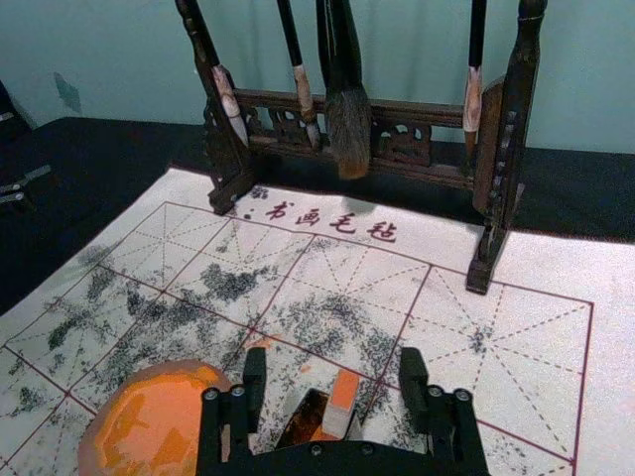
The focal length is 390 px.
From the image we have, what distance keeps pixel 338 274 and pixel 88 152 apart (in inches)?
19.00

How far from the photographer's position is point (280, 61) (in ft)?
1.42

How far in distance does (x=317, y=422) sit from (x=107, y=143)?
0.55 m

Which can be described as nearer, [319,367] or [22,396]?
[319,367]

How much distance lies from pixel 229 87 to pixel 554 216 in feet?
0.91

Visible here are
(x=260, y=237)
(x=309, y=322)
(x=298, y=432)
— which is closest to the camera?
(x=298, y=432)

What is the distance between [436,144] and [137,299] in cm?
31.6

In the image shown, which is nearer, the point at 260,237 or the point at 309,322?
the point at 309,322

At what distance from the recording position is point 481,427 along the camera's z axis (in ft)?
0.67

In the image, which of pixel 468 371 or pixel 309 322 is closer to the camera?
pixel 468 371

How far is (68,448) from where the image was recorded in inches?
9.81

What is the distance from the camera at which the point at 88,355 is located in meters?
0.30

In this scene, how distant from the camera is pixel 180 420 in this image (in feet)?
0.74

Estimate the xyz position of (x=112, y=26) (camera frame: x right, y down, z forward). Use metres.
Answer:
(-0.272, -0.285, 0.520)

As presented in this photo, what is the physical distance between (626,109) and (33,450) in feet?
1.63

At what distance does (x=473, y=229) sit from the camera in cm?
30.2

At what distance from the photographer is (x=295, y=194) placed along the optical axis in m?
0.39

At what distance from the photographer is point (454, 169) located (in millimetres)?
268

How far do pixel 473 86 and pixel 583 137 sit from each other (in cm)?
19.1

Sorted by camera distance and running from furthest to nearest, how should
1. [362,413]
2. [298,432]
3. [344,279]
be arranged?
[344,279]
[362,413]
[298,432]

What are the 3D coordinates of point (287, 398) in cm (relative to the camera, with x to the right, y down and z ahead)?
(-1.7, 9.9, 24.0)

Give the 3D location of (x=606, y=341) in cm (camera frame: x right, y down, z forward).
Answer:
(16.7, 5.9, 22.1)

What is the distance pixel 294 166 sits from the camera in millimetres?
425
